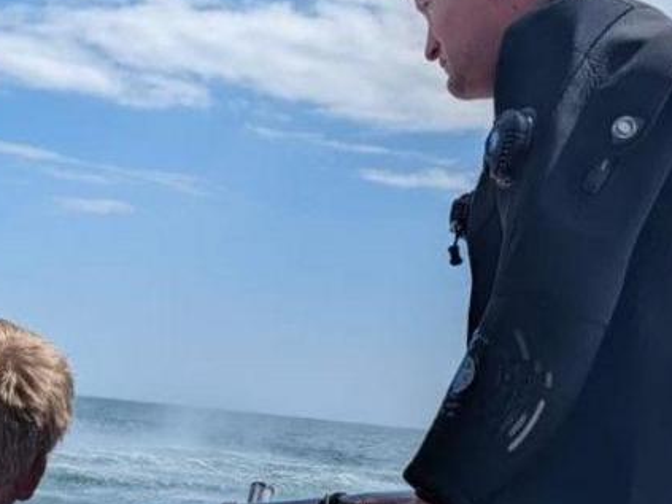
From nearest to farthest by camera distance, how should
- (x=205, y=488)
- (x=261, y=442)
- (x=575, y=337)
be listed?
(x=575, y=337) < (x=205, y=488) < (x=261, y=442)

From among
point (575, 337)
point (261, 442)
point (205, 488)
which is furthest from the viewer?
point (261, 442)

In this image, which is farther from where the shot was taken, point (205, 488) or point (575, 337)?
point (205, 488)

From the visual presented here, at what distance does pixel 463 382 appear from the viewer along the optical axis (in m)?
1.38

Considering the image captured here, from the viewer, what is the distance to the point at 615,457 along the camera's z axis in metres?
1.38

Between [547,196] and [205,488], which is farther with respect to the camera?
[205,488]

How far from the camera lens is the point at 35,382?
1.70 m

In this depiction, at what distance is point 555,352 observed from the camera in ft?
4.36

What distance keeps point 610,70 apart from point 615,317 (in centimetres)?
23

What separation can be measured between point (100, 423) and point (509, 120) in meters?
59.9

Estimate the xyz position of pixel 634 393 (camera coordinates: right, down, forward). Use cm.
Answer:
(27, 13, 139)

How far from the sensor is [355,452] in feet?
181

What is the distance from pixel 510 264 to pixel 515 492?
0.68 ft

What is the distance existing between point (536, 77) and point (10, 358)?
65cm

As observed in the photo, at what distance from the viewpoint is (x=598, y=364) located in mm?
1414

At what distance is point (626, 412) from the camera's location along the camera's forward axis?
1.39 m

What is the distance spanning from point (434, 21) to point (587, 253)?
45 centimetres

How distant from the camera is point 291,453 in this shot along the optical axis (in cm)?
4838

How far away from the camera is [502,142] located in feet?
4.75

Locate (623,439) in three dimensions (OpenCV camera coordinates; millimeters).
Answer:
(258, 168, 1379)

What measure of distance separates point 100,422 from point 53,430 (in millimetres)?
61679

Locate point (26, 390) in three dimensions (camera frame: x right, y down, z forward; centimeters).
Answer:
(-34, 15, 169)

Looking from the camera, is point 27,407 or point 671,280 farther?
point 27,407
